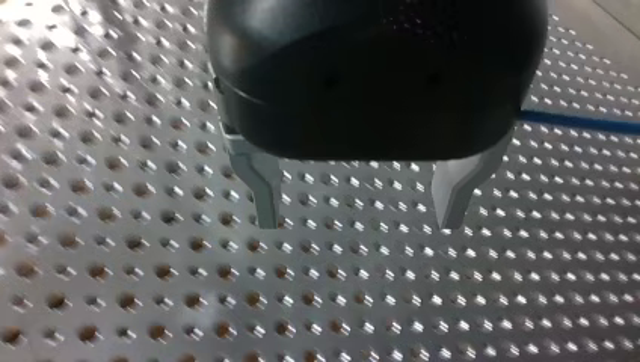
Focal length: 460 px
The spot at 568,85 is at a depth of 375 millimeters.
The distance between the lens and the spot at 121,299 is 207 millimeters.
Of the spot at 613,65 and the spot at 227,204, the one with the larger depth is the spot at 613,65.
